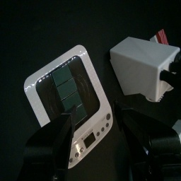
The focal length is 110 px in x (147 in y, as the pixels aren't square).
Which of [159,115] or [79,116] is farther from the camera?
[159,115]

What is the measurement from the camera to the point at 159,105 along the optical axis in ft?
1.207

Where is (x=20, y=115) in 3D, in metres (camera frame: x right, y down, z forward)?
(-0.147, 0.038, 0.229)

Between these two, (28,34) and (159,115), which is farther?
(159,115)

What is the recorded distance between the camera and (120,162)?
0.309 metres

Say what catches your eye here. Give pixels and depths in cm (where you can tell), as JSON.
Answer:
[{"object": "sushi roll", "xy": [69, 92], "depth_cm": 21.0}, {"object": "white block", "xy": [141, 65]}]

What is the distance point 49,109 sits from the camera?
0.233m

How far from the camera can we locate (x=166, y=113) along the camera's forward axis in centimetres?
37.6

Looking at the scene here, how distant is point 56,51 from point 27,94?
9.7 centimetres

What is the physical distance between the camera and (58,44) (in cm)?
26.1

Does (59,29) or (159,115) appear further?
(159,115)

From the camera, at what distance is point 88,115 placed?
26.0 centimetres

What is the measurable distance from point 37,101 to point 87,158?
6.27 inches

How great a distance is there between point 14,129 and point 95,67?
0.212 meters

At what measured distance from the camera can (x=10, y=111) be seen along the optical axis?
0.224m

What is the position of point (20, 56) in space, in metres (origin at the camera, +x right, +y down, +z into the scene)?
(-0.150, -0.056, 0.235)

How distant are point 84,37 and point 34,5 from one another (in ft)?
0.409

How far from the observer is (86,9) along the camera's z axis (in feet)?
0.953
